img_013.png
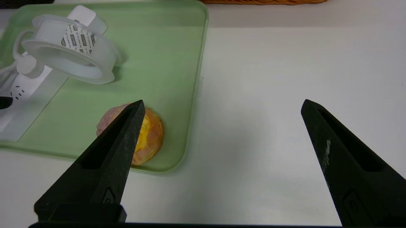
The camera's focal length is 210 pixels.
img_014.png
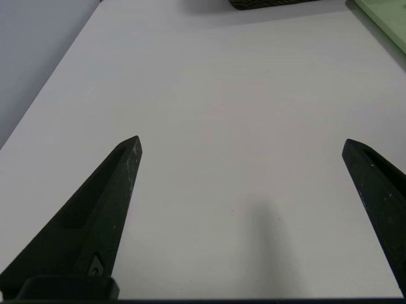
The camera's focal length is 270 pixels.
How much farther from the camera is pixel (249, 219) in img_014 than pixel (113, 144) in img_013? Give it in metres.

0.101

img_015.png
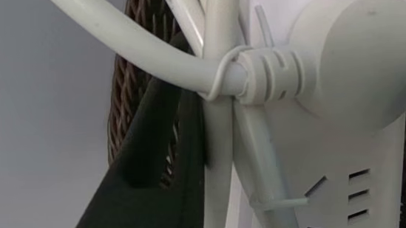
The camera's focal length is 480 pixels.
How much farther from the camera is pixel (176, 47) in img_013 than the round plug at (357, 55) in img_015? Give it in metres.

0.203

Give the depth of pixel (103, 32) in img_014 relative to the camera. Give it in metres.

0.447

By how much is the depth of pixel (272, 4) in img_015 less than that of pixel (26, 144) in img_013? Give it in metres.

0.195

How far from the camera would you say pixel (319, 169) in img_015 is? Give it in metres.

0.127

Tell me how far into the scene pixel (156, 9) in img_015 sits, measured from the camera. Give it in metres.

0.222

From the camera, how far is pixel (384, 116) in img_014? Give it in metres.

0.225

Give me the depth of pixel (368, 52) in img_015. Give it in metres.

0.107

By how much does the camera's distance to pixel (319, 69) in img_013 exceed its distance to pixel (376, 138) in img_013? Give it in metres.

0.035

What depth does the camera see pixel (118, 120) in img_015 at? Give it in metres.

0.258

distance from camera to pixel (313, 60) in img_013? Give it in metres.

0.271

